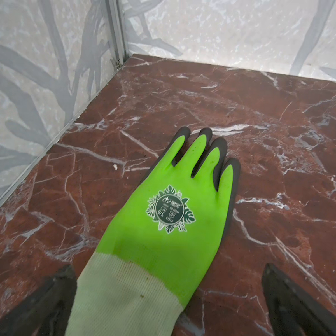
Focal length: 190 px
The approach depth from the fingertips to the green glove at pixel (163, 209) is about 9 cm.
